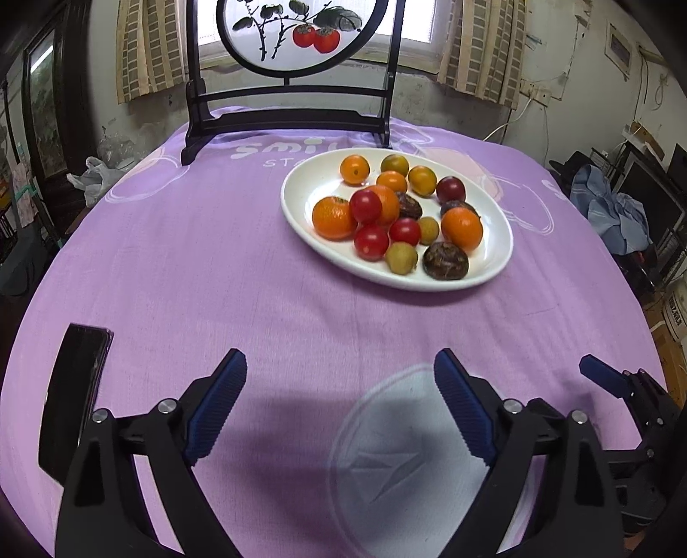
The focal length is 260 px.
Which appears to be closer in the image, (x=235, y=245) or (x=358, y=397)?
(x=358, y=397)

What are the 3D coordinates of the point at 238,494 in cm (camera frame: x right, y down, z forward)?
(-6.2, 13.0, 11.5)

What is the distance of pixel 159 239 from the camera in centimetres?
24.2

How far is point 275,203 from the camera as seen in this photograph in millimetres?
289

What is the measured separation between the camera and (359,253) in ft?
0.744

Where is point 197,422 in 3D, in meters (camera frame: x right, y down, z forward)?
(-0.045, 0.044, 0.066)

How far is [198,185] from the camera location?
0.314m

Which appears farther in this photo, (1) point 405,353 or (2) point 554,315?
(2) point 554,315

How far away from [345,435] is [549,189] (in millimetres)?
578

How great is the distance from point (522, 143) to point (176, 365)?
4.693ft

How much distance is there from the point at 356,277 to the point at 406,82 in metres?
0.997

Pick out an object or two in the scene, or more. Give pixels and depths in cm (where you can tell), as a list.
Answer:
- purple cloth (193,266): 22.3 cm
- white oval plate (308,180): 29.6 cm
- black phone (74,395)
- round persimmon painting (296,34)

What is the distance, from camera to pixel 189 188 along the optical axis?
30.8 centimetres

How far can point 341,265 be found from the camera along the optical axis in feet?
0.651

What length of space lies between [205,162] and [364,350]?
390 millimetres

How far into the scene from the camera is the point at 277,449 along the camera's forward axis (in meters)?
0.138

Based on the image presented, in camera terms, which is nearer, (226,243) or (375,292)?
(375,292)

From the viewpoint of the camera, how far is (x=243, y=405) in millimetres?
154
